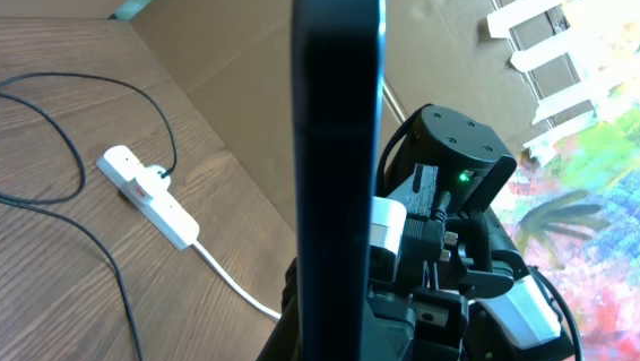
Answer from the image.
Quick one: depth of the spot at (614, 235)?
1.026 metres
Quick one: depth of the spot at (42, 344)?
0.410 metres
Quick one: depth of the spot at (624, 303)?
1.102 metres
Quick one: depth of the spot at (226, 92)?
0.946 metres
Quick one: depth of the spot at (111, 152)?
0.604 metres
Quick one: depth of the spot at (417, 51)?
0.877 metres
